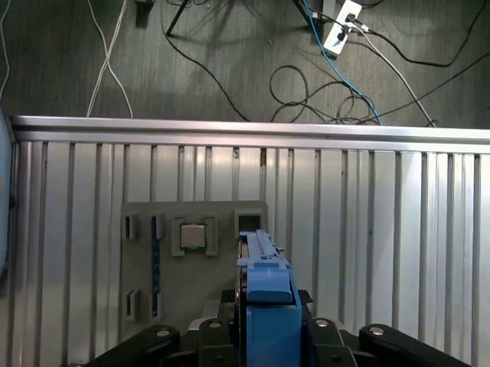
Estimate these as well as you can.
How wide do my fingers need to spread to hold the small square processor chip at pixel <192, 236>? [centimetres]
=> To grasp the small square processor chip at pixel <192, 236>, the gripper must open about 3.3 centimeters.
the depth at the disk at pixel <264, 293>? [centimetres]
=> Seen from the camera, the disk at pixel <264, 293> lies at a depth of 12.1 centimeters.
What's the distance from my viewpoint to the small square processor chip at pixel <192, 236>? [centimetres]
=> The distance between the lens and the small square processor chip at pixel <192, 236> is 42.0 centimeters.
